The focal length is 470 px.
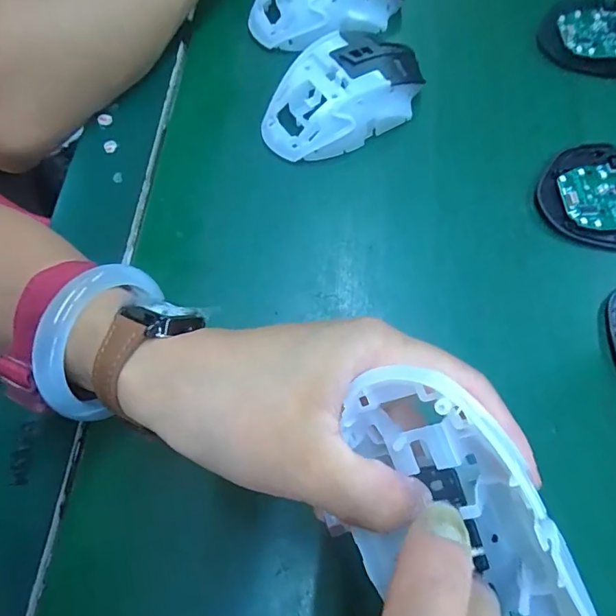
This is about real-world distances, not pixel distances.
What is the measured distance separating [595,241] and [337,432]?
0.740 ft

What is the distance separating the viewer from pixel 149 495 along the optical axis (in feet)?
0.847

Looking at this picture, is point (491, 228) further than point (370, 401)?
Yes

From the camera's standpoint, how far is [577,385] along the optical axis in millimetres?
256

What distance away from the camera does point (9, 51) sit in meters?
0.269

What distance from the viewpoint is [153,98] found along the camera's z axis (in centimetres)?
32.5

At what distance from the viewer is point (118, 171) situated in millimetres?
305

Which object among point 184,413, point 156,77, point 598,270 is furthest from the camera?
point 156,77

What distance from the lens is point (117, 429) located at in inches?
10.11

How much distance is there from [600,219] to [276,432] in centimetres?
25.1

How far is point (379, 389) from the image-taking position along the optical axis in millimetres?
158

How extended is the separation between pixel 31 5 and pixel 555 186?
0.329 meters

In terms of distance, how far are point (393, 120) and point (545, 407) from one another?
0.201 m

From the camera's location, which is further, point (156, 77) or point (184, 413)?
point (156, 77)

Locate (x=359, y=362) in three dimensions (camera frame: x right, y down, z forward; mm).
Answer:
(17, 18, 157)

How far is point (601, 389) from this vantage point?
0.838 ft

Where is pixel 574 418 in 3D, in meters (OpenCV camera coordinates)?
(0.142, 0.059, 0.250)

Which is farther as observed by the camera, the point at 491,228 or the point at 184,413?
the point at 491,228

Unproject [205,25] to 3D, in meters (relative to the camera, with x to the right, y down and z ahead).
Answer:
(-0.077, -0.214, 0.353)

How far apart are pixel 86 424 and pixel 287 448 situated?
0.514 feet

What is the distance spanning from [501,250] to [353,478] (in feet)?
0.635

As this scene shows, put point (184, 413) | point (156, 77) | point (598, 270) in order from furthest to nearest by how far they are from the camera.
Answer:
point (156, 77)
point (598, 270)
point (184, 413)

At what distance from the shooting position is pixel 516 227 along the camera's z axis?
28.9 cm
